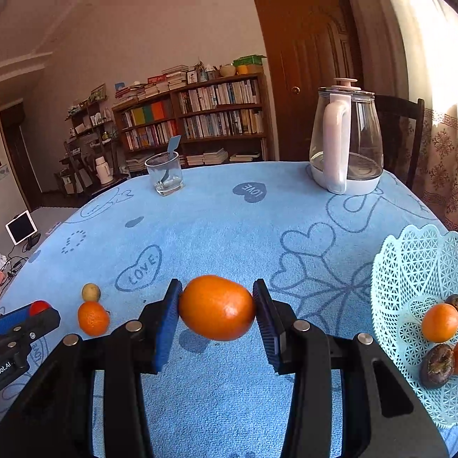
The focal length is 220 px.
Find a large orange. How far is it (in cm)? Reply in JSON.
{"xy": [217, 307], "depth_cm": 9.8}
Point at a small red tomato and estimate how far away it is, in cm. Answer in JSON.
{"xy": [38, 305], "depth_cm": 13.6}
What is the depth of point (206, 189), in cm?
42.8
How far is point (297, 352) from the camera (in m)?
0.065
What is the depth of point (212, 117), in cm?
175.4
